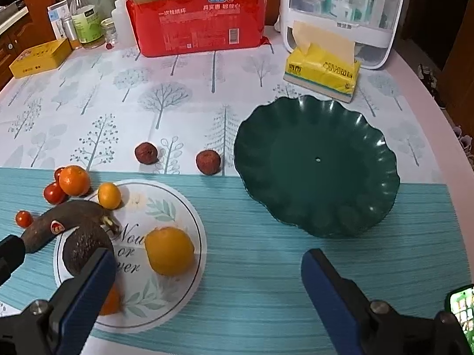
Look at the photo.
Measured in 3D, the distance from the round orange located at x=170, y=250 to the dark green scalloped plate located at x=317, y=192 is 19.8 cm.
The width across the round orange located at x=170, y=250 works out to 4.9 cm.
